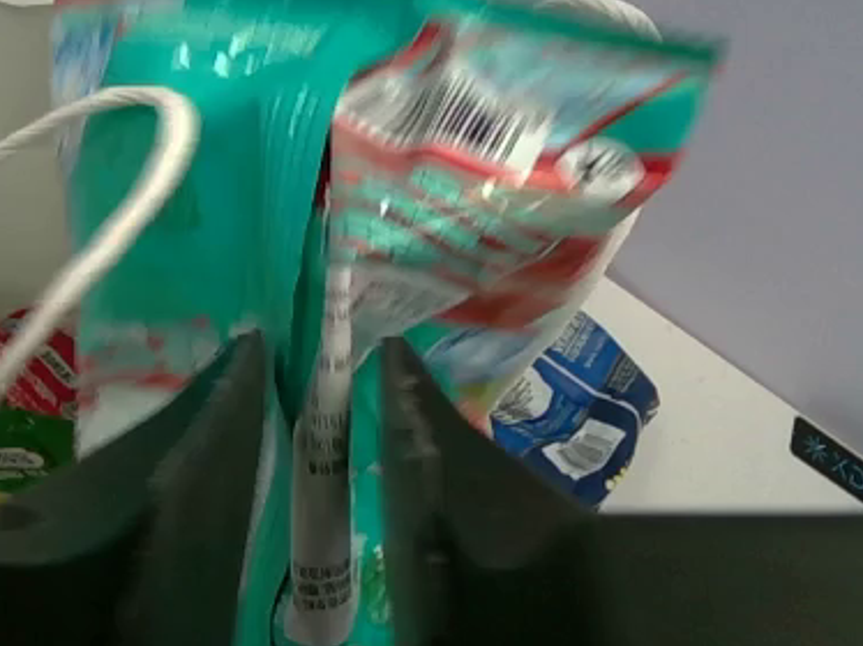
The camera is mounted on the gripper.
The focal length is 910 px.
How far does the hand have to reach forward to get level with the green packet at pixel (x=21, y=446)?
Roughly 3.7 inches ahead of the tips.
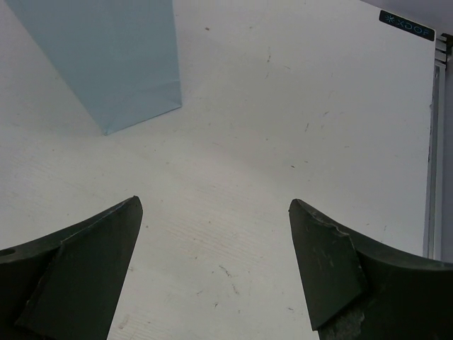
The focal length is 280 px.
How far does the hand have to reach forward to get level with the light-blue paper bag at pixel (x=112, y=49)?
Roughly 6.7 inches ahead of the tips.
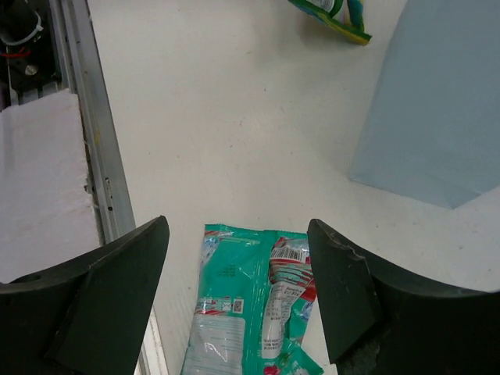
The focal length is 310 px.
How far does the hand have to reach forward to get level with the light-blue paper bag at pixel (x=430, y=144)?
Roughly 3.8 inches ahead of the tips.
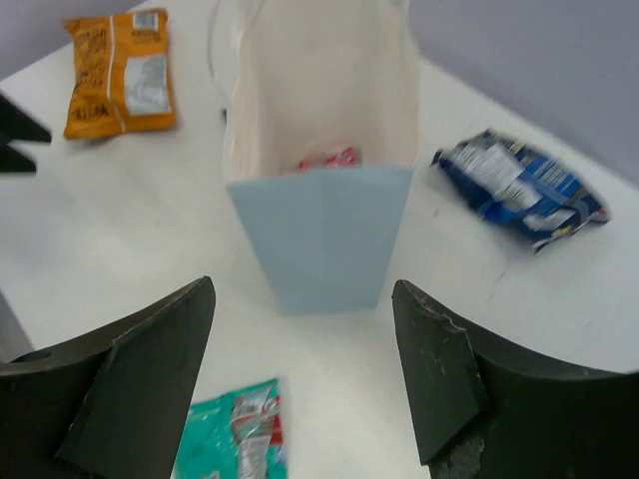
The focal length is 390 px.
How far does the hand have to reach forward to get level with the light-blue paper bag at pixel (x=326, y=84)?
Roughly 12.6 inches ahead of the tips.
